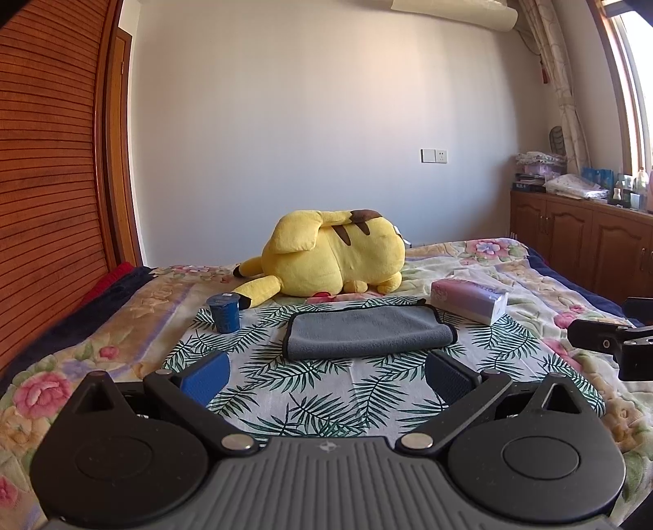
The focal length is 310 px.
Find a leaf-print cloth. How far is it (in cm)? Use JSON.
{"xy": [310, 391], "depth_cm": 39.1}
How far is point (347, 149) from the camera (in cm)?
161.2
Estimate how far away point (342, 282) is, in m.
0.773
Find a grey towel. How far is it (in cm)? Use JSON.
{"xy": [367, 332], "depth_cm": 52.3}
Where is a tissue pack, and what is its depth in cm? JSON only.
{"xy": [469, 300], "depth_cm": 54.9}
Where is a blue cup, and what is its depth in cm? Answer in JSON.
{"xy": [223, 312], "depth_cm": 54.4}
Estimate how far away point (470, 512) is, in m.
0.037
